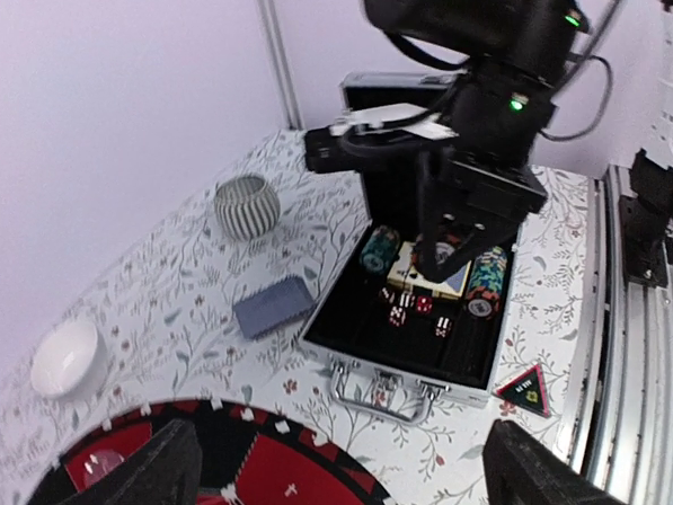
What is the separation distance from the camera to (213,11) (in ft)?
2.110

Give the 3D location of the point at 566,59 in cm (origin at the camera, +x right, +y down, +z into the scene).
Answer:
(12.4, -10.4, 16.4)

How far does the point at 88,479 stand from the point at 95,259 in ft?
1.238

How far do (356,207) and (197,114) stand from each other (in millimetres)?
377

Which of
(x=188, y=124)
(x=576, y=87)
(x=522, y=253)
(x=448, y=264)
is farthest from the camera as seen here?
(x=188, y=124)

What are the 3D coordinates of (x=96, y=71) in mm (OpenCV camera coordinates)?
(-387, -290, 488)

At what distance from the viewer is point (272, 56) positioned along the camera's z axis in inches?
32.09

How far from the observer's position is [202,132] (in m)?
0.716

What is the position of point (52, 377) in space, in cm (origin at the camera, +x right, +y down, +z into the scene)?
(-37.1, 16.3, 38.9)

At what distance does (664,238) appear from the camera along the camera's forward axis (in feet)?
1.431

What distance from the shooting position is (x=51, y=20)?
39.1 cm

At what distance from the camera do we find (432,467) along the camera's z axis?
1.001 ft

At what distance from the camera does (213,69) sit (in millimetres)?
693

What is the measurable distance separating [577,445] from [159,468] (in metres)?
0.378

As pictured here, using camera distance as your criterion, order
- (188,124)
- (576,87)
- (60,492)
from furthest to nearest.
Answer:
(188,124)
(576,87)
(60,492)

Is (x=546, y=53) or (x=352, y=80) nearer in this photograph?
(x=546, y=53)

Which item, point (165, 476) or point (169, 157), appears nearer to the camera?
point (165, 476)

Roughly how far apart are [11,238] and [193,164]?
1.249ft

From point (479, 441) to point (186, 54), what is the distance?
0.762 m

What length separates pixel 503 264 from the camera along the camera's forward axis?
422mm

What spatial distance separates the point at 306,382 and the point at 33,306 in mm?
463

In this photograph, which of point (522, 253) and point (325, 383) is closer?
point (325, 383)

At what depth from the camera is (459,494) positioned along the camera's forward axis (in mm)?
281
